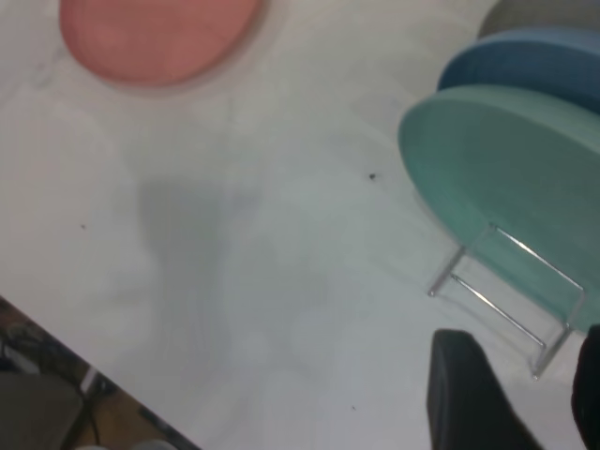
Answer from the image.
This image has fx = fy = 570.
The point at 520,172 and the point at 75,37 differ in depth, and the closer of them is the point at 520,172.
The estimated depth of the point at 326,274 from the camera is 0.439 metres.
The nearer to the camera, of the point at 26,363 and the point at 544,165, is the point at 544,165.
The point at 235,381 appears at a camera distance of 0.433 metres.
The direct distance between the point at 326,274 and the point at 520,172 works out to 0.184 metres.
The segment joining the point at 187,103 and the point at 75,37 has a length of 0.144 metres.
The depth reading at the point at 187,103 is 0.518 metres.
